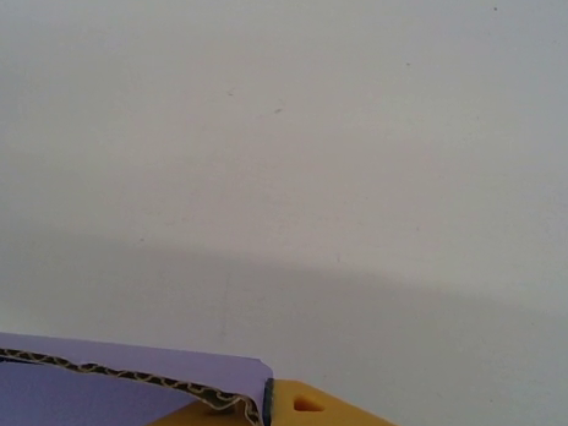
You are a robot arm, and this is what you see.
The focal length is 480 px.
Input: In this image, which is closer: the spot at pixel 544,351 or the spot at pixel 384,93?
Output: spot at pixel 544,351
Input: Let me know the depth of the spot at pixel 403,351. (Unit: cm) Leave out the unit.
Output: 20.8
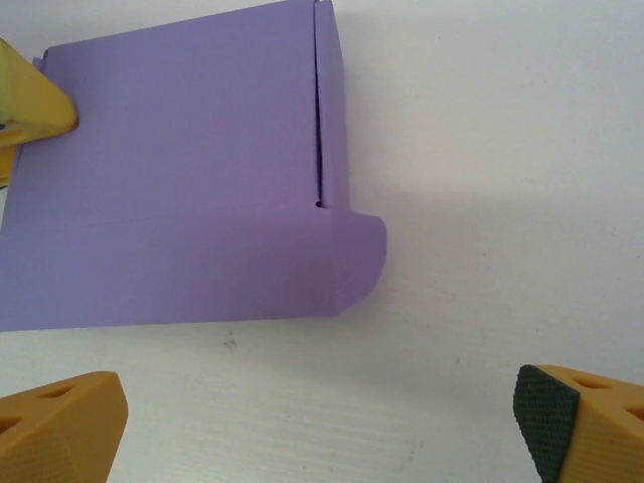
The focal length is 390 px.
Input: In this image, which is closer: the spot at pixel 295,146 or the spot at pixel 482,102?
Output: spot at pixel 295,146
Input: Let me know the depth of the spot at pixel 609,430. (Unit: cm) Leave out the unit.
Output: 6.6
